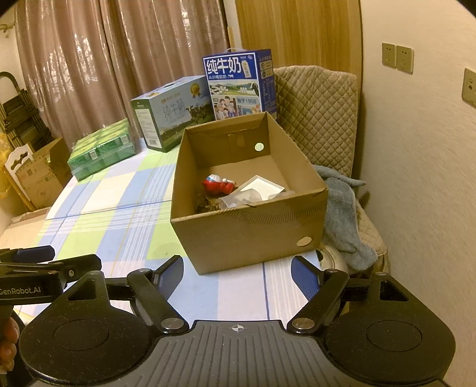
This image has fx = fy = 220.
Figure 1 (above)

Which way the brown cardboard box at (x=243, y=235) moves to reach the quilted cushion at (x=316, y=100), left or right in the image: right.
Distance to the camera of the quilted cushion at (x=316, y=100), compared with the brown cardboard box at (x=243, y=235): farther.
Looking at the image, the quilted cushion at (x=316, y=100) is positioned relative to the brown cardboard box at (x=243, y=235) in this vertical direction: up.
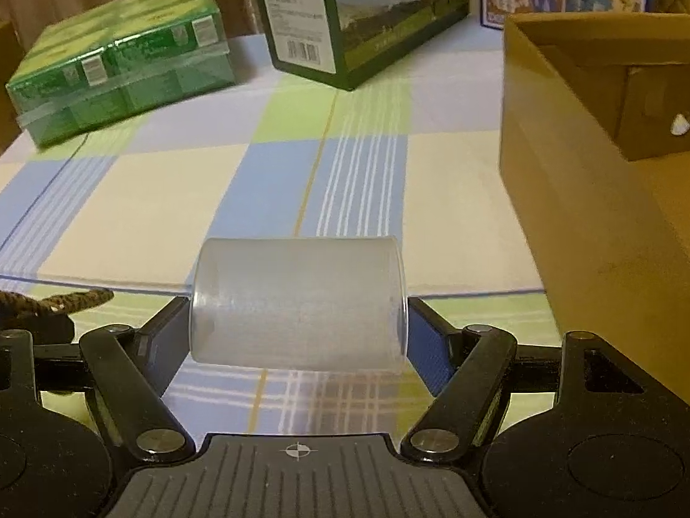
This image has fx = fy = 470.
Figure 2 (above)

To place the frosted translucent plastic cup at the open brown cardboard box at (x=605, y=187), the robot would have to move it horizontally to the right in the image.
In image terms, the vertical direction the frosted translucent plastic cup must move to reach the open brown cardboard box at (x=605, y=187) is up.
